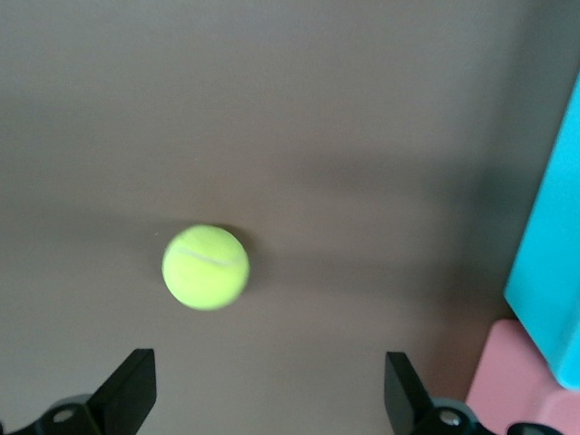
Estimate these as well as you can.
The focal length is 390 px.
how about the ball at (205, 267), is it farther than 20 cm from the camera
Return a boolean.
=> true
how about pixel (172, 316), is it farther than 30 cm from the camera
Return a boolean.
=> true
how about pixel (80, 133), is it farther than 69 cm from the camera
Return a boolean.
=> false
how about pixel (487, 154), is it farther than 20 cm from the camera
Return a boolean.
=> true
